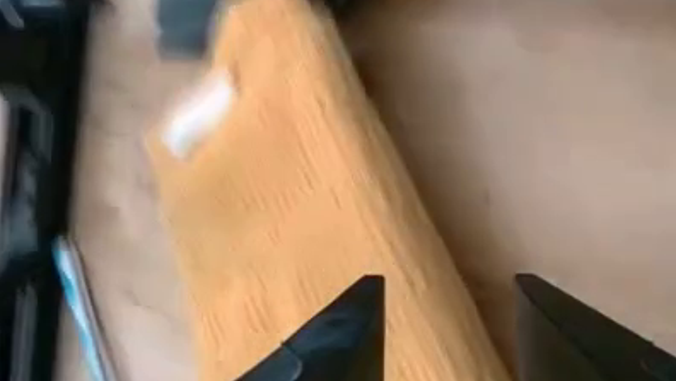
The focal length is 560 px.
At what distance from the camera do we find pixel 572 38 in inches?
6.96

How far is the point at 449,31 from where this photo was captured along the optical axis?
0.207 meters

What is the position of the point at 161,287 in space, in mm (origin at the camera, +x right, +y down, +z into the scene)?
(-101, 57, 333)

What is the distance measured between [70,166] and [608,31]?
35.3cm

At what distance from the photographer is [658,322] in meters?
0.160

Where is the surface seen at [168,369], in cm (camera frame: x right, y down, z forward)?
(-9.7, 10.4, 33.1)

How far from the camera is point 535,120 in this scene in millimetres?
186

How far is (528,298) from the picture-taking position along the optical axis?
0.096 meters

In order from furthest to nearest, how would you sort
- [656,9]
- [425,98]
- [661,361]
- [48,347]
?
[48,347]
[425,98]
[656,9]
[661,361]

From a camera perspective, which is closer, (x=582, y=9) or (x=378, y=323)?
(x=378, y=323)

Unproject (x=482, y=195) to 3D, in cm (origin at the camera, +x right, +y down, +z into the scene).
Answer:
(5.3, 0.2, 19.9)

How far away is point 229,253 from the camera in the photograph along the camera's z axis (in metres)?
0.248

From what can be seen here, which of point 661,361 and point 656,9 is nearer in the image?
point 661,361

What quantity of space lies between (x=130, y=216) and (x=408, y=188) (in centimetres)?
21.6

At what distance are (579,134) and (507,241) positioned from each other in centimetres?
4.5

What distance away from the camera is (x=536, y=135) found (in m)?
0.186

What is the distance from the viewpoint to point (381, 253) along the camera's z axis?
0.626 ft

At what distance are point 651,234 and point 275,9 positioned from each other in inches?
6.35

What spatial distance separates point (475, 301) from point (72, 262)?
29.8 centimetres

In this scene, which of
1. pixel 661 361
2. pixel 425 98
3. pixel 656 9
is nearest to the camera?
pixel 661 361

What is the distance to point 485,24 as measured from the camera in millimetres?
198

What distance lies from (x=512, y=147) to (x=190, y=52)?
169 mm

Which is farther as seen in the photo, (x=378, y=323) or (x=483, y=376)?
(x=483, y=376)
